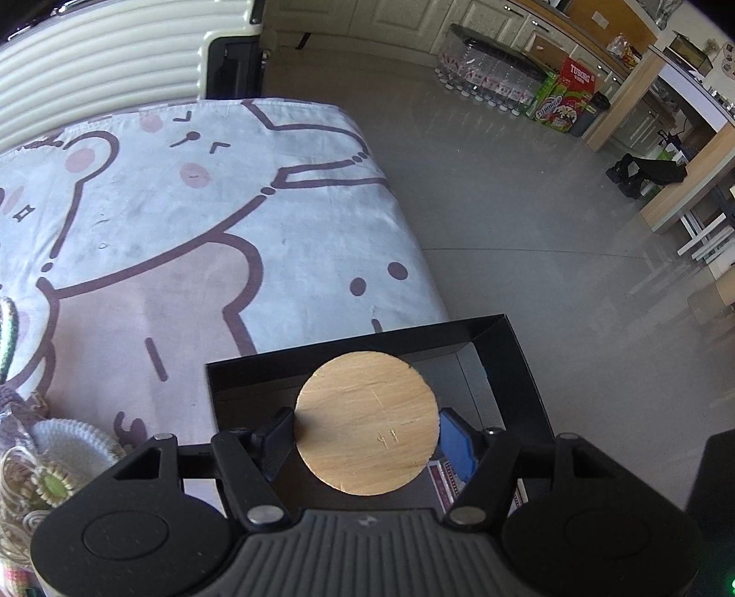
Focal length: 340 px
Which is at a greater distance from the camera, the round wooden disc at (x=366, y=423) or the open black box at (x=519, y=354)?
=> The open black box
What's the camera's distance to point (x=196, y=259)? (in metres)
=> Approx. 0.25 m
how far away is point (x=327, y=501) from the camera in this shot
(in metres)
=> Approx. 0.20 m
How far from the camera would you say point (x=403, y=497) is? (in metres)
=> Approx. 0.21 m
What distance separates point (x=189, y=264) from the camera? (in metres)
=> Approx. 0.24 m
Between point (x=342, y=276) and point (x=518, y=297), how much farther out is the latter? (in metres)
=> Approx. 0.30 m
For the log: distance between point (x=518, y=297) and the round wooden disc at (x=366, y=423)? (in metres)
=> Approx. 0.53 m
